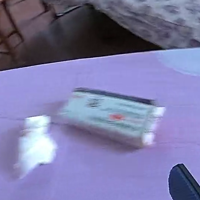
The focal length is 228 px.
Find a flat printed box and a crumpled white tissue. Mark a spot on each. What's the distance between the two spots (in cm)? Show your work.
Flat printed box: at (110, 117), depth ≈ 23.1 cm
Crumpled white tissue: at (36, 143), depth ≈ 23.3 cm
Offset across the image ≈ 8.1 cm
Depth offset = 23.3 − 23.1 = 0.2 cm
Total distance = √(offset across the image² + depth offset²) = √(8.1² + 0.2²) = 8.1 cm
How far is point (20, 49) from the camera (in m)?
1.598
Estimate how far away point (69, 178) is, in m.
0.219
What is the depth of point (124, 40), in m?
1.264
